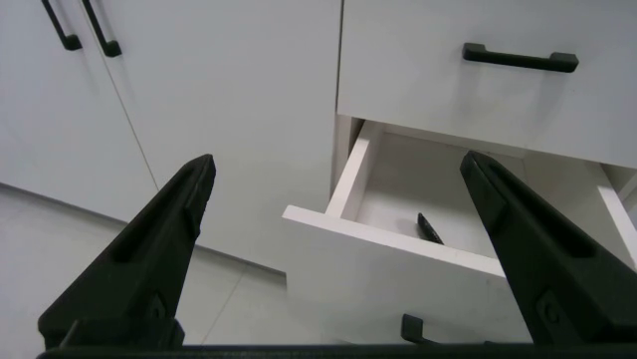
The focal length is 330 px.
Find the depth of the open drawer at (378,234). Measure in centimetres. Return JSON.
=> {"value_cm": 29.7}
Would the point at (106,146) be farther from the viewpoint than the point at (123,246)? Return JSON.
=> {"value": true}
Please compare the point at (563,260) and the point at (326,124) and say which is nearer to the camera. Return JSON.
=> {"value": "point at (563,260)"}
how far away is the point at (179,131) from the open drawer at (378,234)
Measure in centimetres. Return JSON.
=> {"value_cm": 41.1}
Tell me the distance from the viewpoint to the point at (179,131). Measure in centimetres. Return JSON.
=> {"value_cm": 55.7}
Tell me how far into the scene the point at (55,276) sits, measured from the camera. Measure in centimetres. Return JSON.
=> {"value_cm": 81.1}
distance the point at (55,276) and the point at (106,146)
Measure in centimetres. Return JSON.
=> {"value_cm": 41.6}
